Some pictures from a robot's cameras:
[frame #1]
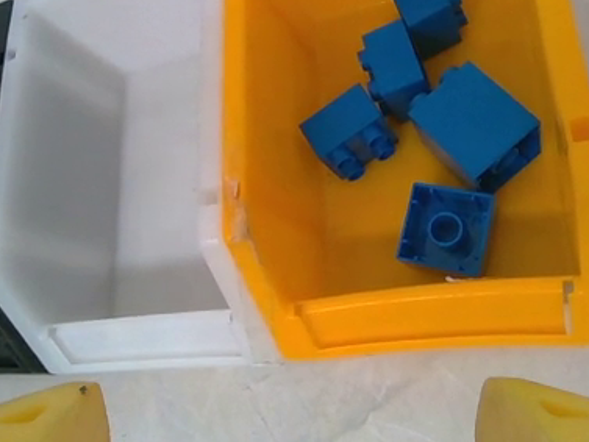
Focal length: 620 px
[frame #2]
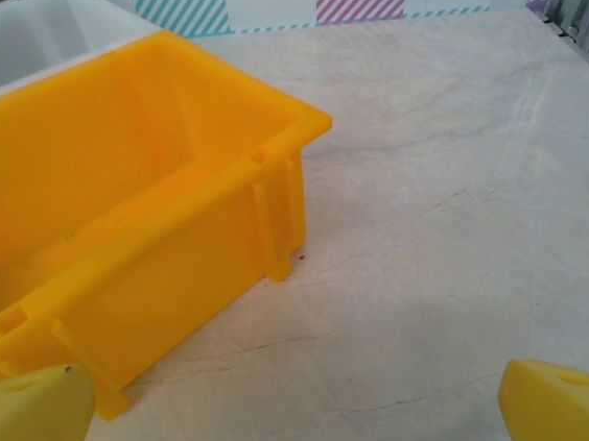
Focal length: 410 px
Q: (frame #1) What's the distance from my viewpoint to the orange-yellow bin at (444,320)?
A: 21.5 cm
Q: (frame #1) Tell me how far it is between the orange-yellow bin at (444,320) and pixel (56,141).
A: 20.0 cm
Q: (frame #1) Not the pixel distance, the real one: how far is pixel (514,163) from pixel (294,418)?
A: 14.0 cm
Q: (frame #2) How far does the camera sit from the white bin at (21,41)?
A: 26.9 cm
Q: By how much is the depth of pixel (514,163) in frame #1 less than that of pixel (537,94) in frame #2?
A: 5.8 cm
